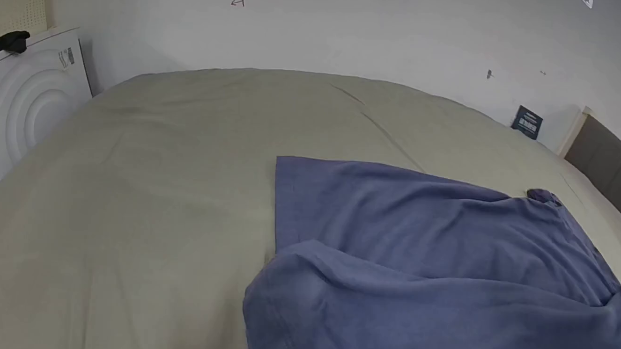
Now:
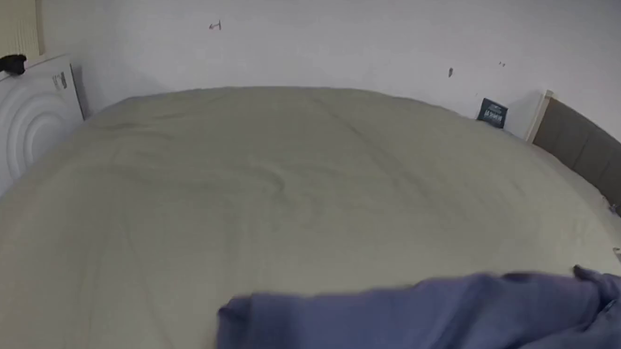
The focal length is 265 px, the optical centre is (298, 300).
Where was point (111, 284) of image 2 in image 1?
[104, 343]
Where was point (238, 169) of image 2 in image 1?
[259, 183]
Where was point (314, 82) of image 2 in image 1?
[344, 70]
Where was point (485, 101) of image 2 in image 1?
[521, 109]
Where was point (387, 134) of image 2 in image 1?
[428, 145]
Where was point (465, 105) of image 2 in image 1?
[501, 111]
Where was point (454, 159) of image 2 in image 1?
[498, 183]
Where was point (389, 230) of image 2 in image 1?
hidden
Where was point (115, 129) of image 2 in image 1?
[121, 113]
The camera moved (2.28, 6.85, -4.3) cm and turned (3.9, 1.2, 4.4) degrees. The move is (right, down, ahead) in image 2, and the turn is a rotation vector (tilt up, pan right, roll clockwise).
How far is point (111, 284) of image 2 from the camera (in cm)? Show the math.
Same point in image 1: (104, 343)
Lens distortion: too large to triangulate
Depth by eye ≈ 19.9 cm
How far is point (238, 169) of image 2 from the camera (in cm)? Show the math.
Same point in image 1: (259, 183)
Lens distortion: too large to triangulate
Depth by eye ≈ 31.5 cm
